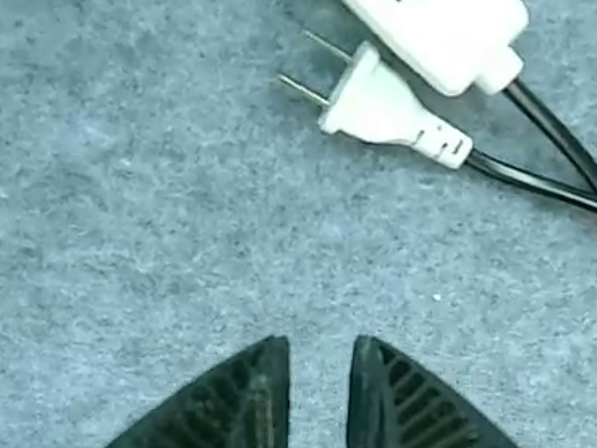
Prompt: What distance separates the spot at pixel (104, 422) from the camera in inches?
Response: Approximately 8.8 in

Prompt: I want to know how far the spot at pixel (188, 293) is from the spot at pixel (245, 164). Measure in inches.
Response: Approximately 1.6 in

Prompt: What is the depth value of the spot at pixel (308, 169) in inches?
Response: Approximately 7.8 in

